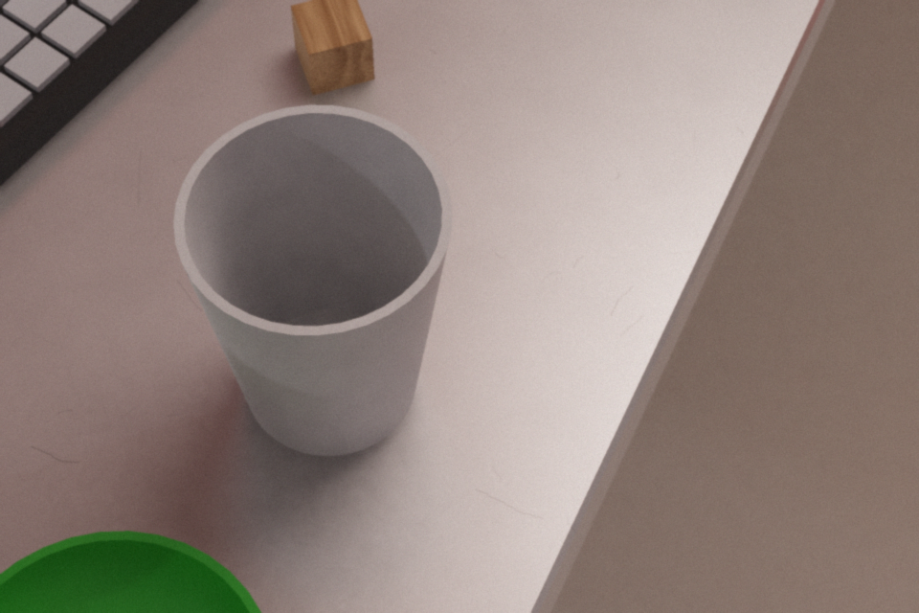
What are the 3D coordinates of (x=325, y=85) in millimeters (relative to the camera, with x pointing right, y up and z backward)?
(-48, 79, -713)

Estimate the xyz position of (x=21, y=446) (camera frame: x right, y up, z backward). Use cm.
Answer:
(-14.1, -4.5, -64.1)

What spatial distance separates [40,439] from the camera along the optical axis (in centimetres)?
64.2

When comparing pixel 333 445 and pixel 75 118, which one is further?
pixel 75 118

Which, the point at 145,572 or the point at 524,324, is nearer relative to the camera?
the point at 145,572

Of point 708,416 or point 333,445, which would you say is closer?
point 333,445

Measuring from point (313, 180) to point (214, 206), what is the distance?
35mm

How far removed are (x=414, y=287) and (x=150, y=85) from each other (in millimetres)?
200

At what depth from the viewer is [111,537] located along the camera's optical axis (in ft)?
1.960

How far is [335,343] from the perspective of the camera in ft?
1.833

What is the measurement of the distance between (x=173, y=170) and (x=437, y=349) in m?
0.118

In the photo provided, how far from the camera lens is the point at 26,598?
1.957ft

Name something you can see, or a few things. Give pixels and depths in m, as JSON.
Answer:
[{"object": "cup", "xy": [318, 259], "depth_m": 0.644}]

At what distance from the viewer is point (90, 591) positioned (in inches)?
23.76

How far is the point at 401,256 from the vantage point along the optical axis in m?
0.625

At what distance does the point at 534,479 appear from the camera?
635mm

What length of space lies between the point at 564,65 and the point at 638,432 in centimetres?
100.6

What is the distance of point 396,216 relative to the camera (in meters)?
0.615
